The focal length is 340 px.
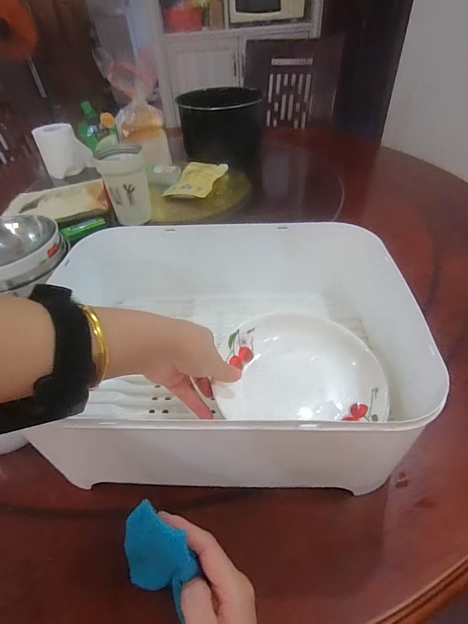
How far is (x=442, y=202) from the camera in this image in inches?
29.35

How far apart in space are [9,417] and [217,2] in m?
2.51

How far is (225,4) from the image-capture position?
194.5cm

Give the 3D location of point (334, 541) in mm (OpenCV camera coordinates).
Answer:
(95, 218, 326)

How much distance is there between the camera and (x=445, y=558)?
30.4cm

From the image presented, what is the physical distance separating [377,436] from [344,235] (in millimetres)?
241

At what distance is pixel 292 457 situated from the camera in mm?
340

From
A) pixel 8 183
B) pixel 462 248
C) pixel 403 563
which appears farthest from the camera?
pixel 8 183

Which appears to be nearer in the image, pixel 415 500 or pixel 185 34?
pixel 415 500

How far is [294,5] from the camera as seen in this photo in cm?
200.0

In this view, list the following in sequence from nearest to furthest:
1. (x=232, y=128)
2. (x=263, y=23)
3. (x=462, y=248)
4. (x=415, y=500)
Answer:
(x=415, y=500) → (x=462, y=248) → (x=232, y=128) → (x=263, y=23)

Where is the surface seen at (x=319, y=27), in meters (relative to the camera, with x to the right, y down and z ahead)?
(0.506, -1.684, 2.033)

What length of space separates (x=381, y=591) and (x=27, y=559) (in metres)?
0.31

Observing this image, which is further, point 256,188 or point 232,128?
point 256,188

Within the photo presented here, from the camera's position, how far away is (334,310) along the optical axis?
0.50m

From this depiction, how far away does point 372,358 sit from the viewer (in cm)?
37.8

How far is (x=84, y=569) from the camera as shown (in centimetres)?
30.1

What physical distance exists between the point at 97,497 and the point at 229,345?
0.677ft

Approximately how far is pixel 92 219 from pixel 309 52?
1.04 m

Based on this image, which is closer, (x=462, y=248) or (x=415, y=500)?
(x=415, y=500)

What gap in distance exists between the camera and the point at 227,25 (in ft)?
6.62

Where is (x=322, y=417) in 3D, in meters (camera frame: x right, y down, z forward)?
(0.094, 0.113, 0.368)

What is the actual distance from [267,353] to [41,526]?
0.29 m
